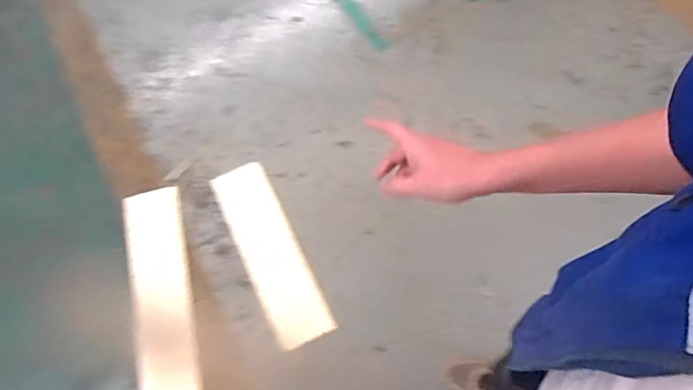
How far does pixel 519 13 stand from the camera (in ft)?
6.253

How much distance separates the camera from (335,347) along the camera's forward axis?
1.368 meters

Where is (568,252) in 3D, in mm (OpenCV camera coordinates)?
(637, 164, 1412)

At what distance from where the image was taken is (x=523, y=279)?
4.724ft

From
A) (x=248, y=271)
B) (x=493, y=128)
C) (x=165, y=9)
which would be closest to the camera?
(x=248, y=271)

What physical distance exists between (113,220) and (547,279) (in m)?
1.348

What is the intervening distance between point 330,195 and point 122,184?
2.300 ft

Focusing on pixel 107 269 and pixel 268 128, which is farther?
pixel 268 128

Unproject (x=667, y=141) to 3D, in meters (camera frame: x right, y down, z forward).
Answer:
(0.264, -0.044, 0.405)

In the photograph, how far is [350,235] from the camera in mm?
1568

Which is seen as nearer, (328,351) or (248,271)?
(328,351)

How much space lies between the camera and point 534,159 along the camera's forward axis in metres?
0.471

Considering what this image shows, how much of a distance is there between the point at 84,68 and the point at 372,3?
1.167 m

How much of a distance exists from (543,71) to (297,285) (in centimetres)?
115.5

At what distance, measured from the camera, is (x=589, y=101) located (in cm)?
170.1

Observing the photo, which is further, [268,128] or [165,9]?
[165,9]

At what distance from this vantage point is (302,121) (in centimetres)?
171.2

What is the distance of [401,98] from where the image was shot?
1.715m

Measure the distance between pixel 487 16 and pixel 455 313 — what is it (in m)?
1.168

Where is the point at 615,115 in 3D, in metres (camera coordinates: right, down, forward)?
(0.907, -0.269, 1.659)

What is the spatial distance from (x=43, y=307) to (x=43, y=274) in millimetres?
96

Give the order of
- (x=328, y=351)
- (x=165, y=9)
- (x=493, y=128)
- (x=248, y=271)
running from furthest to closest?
1. (x=165, y=9)
2. (x=493, y=128)
3. (x=248, y=271)
4. (x=328, y=351)

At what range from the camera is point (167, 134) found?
1746 millimetres
